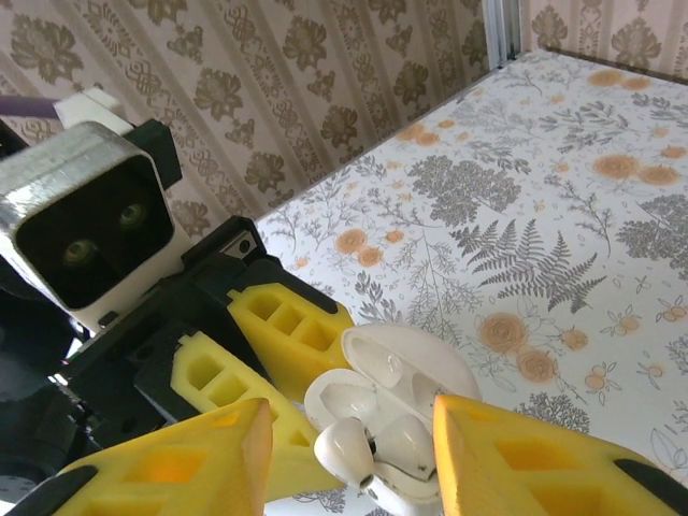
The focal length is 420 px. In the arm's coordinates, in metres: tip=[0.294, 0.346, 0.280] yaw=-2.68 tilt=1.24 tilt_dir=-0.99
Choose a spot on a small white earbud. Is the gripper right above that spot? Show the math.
Small white earbud: at (342, 446)
Spot straight below the gripper: (377, 449)
Error right in the picture ≈ -0.008 m
Error up in the picture ≈ 0.000 m
Picture right, in the arm's axes = (cos(yaw), sin(yaw)) = (cos(-2.68), sin(-2.68)) = (-0.895, -0.445)
Picture up, in the arm's axes = (-sin(yaw), cos(yaw)) = (0.445, -0.895)
Move = error right × picture right + error up × picture up = -0.008 × (-0.895, -0.445) + 0.000 × (0.445, -0.895) = (0.007, 0.004) m
New position = tip + move = (0.294, 0.346) + (0.007, 0.004) = (0.301, 0.350) m
Length of the move = √(0.007² + 0.004²) = 0.008 m
Lined up (within 0.02 m)? 0.008 < 0.02, so yes
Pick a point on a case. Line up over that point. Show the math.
Case: at (402, 366)
Spot straight below the gripper: (377, 449)
Error right in the picture ≈ 0.008 m
Error up in the picture ≈ 0.024 m
Picture right, in the arm's axes = (cos(yaw), sin(yaw)) = (cos(-2.68), sin(-2.68)) = (-0.895, -0.445)
Picture up, in the arm's axes = (-sin(yaw), cos(yaw)) = (0.445, -0.895)
Move = error right × picture right + error up × picture up = 0.008 × (-0.895, -0.445) + 0.024 × (0.445, -0.895) = (0.004, -0.025) m
New position = tip + move = (0.294, 0.346) + (0.004, -0.025) = (0.298, 0.321) m
Length of the move = √(0.004² + (-0.025)²) = 0.025 m
Lined up before moving (within 0.02 m)? 0.025 ≥ 0.02, so no
